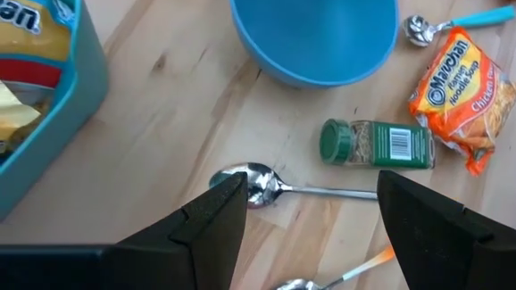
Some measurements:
Q: Does moving the metal spoon near (x=266, y=186) a short way to the right in the image take it farther from the orange Maruchan ramen packet near (x=462, y=99)?
A: no
Q: If this photo were printed on thin paper and viewed from the back against a light, which side would the orange Maruchan ramen packet near (x=462, y=99) be on, left or right?
A: left
Q: With a dark bar growing down from the image's top, would the metal spoon near (x=266, y=186) stay uncovered longer than the orange Maruchan ramen packet near (x=462, y=99)?
A: yes
